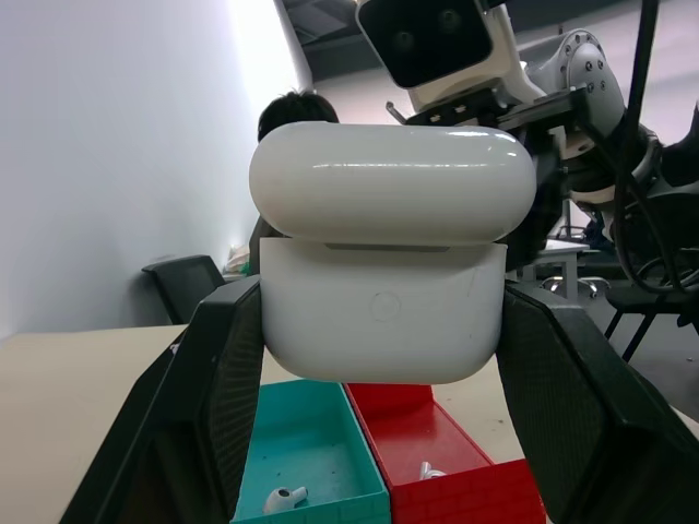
Check whether point x=518, y=330 lies at a greater depth than point x=453, y=110. Answer yes or no.
Answer:
no
Let me know the depth of the case at x=383, y=316. Use millimetres. Just the number.
Answer:
85
How far is point x=264, y=296 from me, looking through this camera? Use millimetres. Just the number.
Answer:
93
Along the camera's viewing axis, how much farther is point x=415, y=19 than point x=511, y=194? Use millimetres. Just the number.
Answer:
89
From point x=595, y=142, how far is point x=518, y=330? Use millimetres. Just the number.
Answer:
207
Work out whether point x=595, y=142 or point x=356, y=429 is the more distant one.
Answer:
point x=356, y=429
